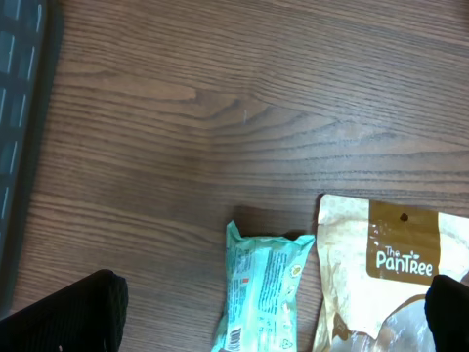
sensor-to-teal packet distance	26.7 cm
gripper tip distance to the PanTree pouch at (x=388, y=244)	20.7 cm
the teal packet sideways correction	0.7 cm to the left
